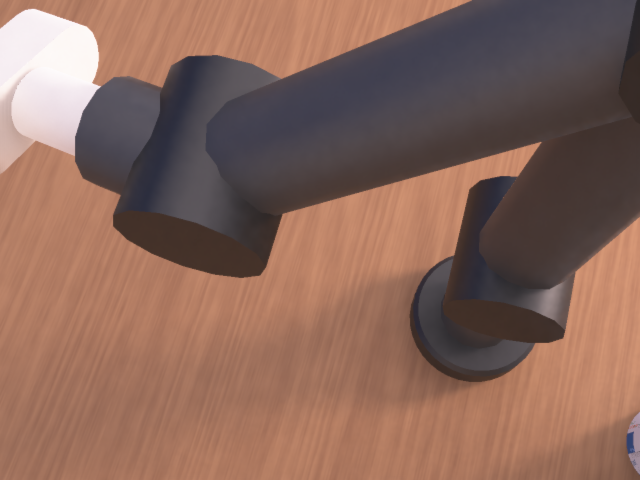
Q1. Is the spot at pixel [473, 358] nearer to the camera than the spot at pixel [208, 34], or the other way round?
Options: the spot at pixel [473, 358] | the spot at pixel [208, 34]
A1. the spot at pixel [473, 358]

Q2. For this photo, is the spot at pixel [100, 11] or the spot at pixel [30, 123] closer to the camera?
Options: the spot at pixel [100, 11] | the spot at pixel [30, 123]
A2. the spot at pixel [30, 123]

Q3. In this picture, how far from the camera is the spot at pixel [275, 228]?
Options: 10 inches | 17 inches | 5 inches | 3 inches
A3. 17 inches

